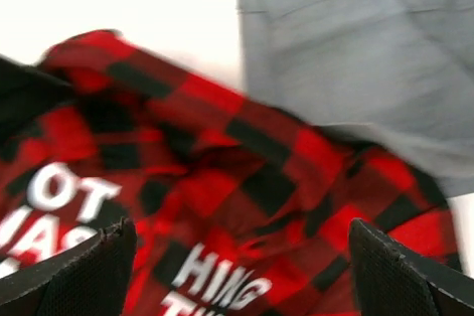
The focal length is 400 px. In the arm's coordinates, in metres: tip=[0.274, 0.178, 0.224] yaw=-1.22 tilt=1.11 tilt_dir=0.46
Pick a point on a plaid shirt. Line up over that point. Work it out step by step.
Plaid shirt: at (243, 199)
Spot straight below the gripper: (289, 244)
Error right in the picture ≈ -0.037 m
Error up in the picture ≈ 0.037 m
Picture right, in the arm's axes = (cos(yaw), sin(yaw)) = (cos(-1.22), sin(-1.22)) = (0.344, -0.939)
Picture up, in the arm's axes = (-sin(yaw), cos(yaw)) = (0.939, 0.344)
Move = error right × picture right + error up × picture up = -0.037 × (0.344, -0.939) + 0.037 × (0.939, 0.344) = (0.022, 0.047) m
Target = tip + move = (0.274, 0.178) + (0.022, 0.047) = (0.296, 0.225) m
Distance to move = √(0.022² + 0.047²) = 0.052 m
Lined up already (within 0.02 m)? 0.052 ≥ 0.02, so no
